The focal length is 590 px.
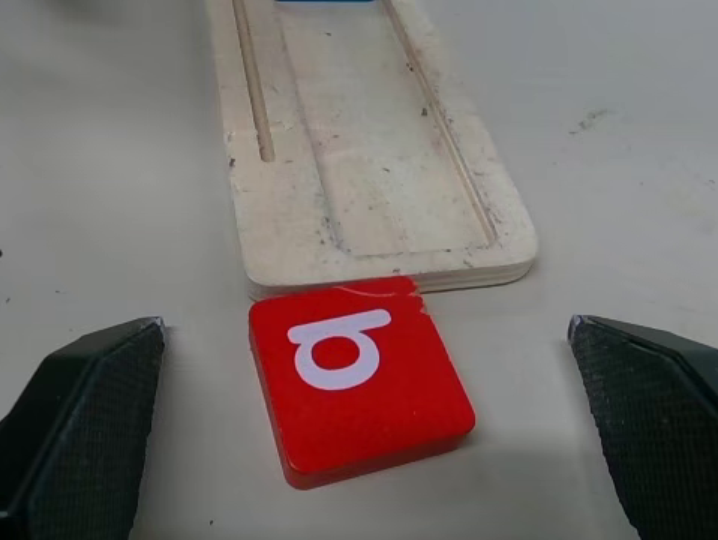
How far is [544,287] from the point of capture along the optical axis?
121mm

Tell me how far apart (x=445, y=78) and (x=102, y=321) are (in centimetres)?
9.9

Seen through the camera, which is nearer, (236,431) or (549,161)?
(236,431)

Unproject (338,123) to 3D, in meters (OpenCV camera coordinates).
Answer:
(-0.005, -0.033, 0.135)

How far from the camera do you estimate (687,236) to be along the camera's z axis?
0.14m

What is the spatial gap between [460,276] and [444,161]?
0.03 meters

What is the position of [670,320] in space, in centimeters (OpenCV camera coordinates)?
(6.2, 1.0, 12.2)

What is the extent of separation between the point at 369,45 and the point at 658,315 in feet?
0.31

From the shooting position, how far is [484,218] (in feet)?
0.40

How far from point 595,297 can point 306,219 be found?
60mm

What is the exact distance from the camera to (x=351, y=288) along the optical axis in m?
0.10

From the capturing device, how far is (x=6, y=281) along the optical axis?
0.10 metres

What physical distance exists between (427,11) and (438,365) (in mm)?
125

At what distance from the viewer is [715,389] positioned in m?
0.07

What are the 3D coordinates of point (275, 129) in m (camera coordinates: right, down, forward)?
(-0.018, -0.030, 0.128)

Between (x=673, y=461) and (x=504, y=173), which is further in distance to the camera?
(x=504, y=173)

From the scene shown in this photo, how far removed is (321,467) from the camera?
8.4cm

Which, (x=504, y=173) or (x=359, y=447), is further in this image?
(x=504, y=173)

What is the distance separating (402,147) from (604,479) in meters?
0.08

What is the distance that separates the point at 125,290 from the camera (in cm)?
10.4

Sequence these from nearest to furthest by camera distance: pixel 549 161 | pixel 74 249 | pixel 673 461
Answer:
pixel 673 461 < pixel 74 249 < pixel 549 161

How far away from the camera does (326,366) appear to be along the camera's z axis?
93 mm

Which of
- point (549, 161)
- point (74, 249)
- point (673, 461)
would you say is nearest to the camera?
point (673, 461)
